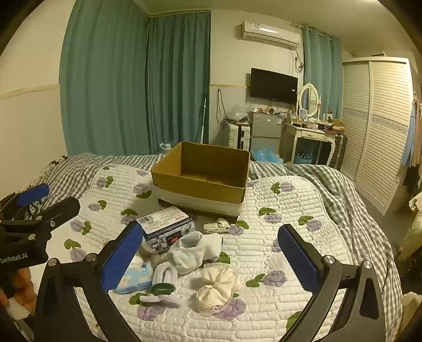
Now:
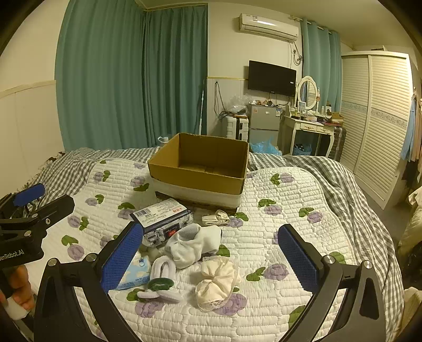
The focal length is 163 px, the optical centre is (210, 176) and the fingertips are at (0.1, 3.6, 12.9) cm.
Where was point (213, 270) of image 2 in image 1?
[213, 276]
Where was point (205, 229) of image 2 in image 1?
[206, 236]
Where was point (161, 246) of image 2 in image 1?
[163, 252]
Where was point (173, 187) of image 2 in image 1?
[175, 195]
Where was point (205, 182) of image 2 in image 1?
[206, 191]
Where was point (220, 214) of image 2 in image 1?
[221, 222]
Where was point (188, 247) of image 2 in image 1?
[189, 254]
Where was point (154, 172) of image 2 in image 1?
[157, 180]
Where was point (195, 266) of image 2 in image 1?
[196, 272]
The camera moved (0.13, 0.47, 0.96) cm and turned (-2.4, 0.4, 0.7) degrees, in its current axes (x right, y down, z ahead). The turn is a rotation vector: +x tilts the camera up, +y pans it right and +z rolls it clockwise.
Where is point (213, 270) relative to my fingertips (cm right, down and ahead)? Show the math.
Same point in image 1: (213, 276)
Lens distortion: too large to triangulate
Depth: about 21.7 cm
Right of the camera: about 0.4 cm
Down from the camera: about 14.2 cm
Offset = (right, down, depth) - fingertips = (0.4, 14.2, 21.7) - (0.1, 3.6, 12.9) = (0.3, 10.6, 8.8) cm
Between the fingers? no
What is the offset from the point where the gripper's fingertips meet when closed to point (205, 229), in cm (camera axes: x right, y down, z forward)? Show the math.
Same point in image 1: (206, 236)
Lens distortion: small
Without the rotation = (206, 236) rotated by (2.4, -0.4, -0.7) degrees = (206, 228)
Shift in x = 206 - 205 = 1 px, too small to triangulate
Depth: about 28.3 cm
Right of the camera: about -0.9 cm
Down from the camera: about 9.4 cm
Offset = (right, down, depth) - fingertips = (-0.9, 9.4, 28.3) - (0.1, 3.6, 12.9) = (-1.0, 5.8, 15.4) cm
Between the fingers? no
